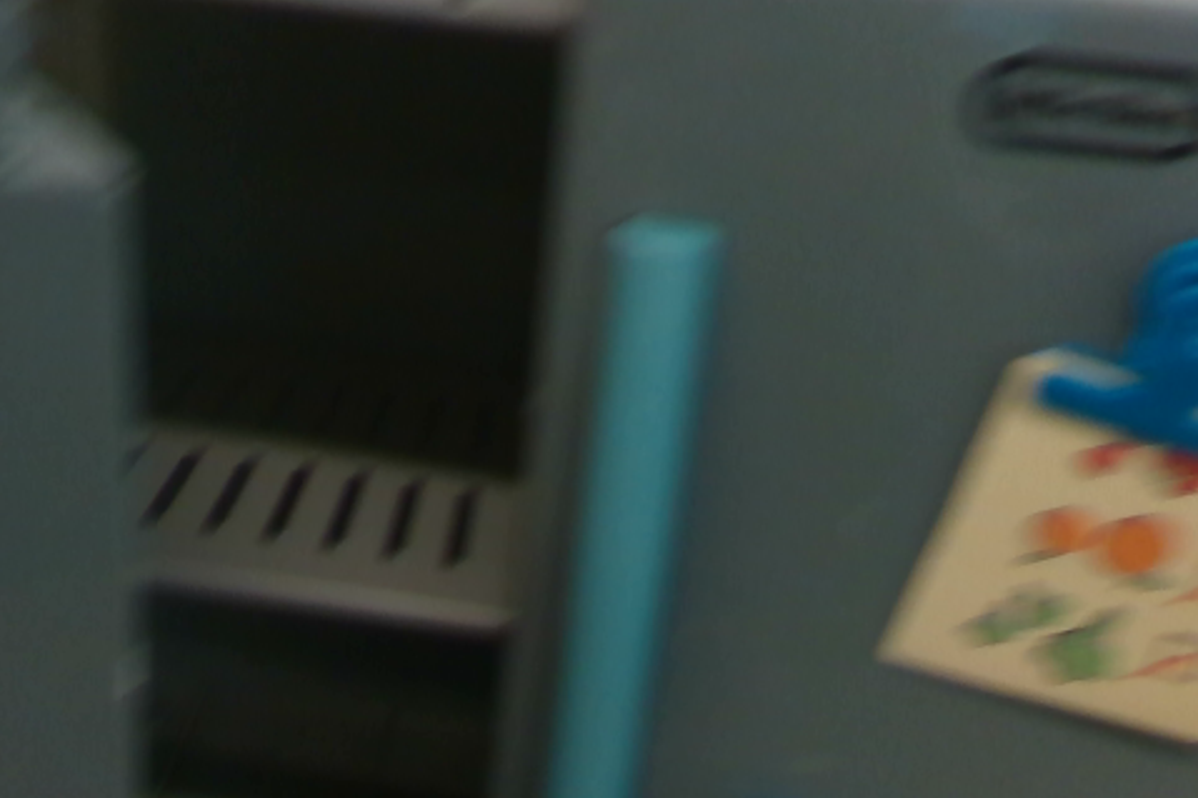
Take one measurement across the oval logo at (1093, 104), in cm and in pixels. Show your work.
Physical span ~ 1.8 cm
Edges: (1089, 153), (1098, 56)
Span in pixels = sqrt((1098 - 1089)**2 + (153 - 56)**2) = 97 px
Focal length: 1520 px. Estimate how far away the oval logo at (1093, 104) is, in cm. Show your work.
Depth = focal length * physical span / span in pixels = 1520 * 1.8 / 97 = 28.2 cm
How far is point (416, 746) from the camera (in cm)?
61.3
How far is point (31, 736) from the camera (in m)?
0.25
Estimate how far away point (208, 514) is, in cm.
46.1
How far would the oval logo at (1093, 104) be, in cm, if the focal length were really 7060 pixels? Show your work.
Depth = focal length * physical span / span in pixels = 7060 * 1.8 / 97 = 131.0 cm
